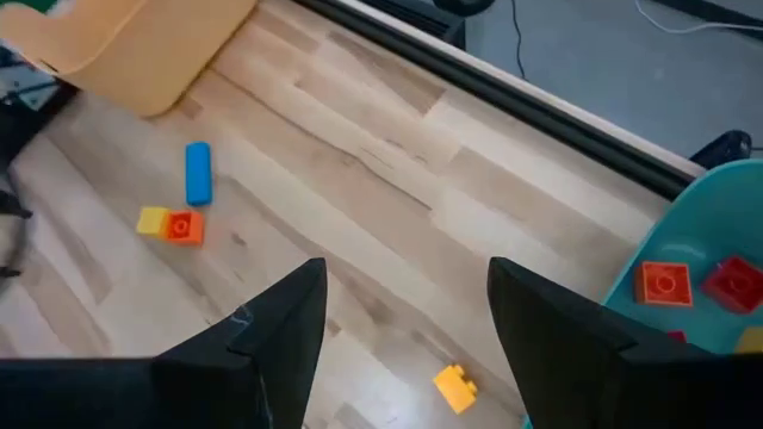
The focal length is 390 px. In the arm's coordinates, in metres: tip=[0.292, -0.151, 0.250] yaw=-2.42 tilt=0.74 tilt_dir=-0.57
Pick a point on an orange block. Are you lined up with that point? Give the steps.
Orange block: at (663, 284)
Spot straight below the gripper: (465, 329)
Error right in the image ≈ 0.158 m
Error up in the image ≈ 0.031 m
Image right, in the arm's axes = (cos(yaw), sin(yaw)) = (cos(-2.42), sin(-2.42)) = (-0.751, -0.661)
Image up, in the arm's axes = (-sin(yaw), cos(yaw)) = (0.661, -0.751)
Move = error right · image right + error up · image up = 0.158 · (-0.751, -0.661) + 0.031 · (0.661, -0.751) = (-0.098, -0.128) m
Goal = tip + move = (0.292, -0.151) + (-0.098, -0.128) = (0.194, -0.279) m
Length of the move = √((-0.098)² + (-0.128)²) = 0.161 m
Lined up (within 0.02 m)? 0.161 ≥ 0.02, so no
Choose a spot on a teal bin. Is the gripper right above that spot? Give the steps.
Teal bin: at (708, 230)
Spot straight below the gripper: (465, 329)
Error right in the image ≈ 0.192 m
Error up in the image ≈ 0.068 m
Image right, in the arm's axes = (cos(yaw), sin(yaw)) = (cos(-2.42), sin(-2.42)) = (-0.751, -0.661)
Image up, in the arm's axes = (-sin(yaw), cos(yaw)) = (0.661, -0.751)
Move = error right · image right + error up · image up = 0.192 · (-0.751, -0.661) + 0.068 · (0.661, -0.751) = (-0.099, -0.178) m
Goal = tip + move = (0.292, -0.151) + (-0.099, -0.178) = (0.193, -0.329) m
Length of the move = √((-0.099)² + (-0.178)²) = 0.204 m
Lined up (within 0.02 m)? 0.204 ≥ 0.02, so no
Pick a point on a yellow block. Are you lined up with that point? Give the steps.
Yellow block: at (457, 389)
Spot straight below the gripper: (465, 329)
Error right in the image ≈ -0.008 m
Error up in the image ≈ -0.047 m
Image right, in the arm's axes = (cos(yaw), sin(yaw)) = (cos(-2.42), sin(-2.42)) = (-0.751, -0.661)
Image up, in the arm's axes = (-sin(yaw), cos(yaw)) = (0.661, -0.751)
Move = error right · image right + error up · image up = -0.008 · (-0.751, -0.661) + (-0.047) · (0.661, -0.751) = (-0.025, 0.041) m
Goal = tip + move = (0.292, -0.151) + (-0.025, 0.041) = (0.267, -0.110) m
Length of the move = √((-0.025)² + 0.041²) = 0.048 m
Lined up (within 0.02 m)? 0.048 ≥ 0.02, so no
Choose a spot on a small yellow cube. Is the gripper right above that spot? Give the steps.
Small yellow cube: at (155, 215)
Spot straight below the gripper: (465, 329)
Error right in the image ≈ -0.320 m
Error up in the image ≈ 0.121 m
Image right, in the arm's axes = (cos(yaw), sin(yaw)) = (cos(-2.42), sin(-2.42)) = (-0.751, -0.661)
Image up, in the arm's axes = (-sin(yaw), cos(yaw)) = (0.661, -0.751)
Move = error right · image right + error up · image up = -0.320 · (-0.751, -0.661) + 0.121 · (0.661, -0.751) = (0.320, 0.121) m
Goal = tip + move = (0.292, -0.151) + (0.320, 0.121) = (0.612, -0.030) m
Length of the move = √(0.320² + 0.121²) = 0.342 m
Lined up (within 0.02 m)? 0.342 ≥ 0.02, so no
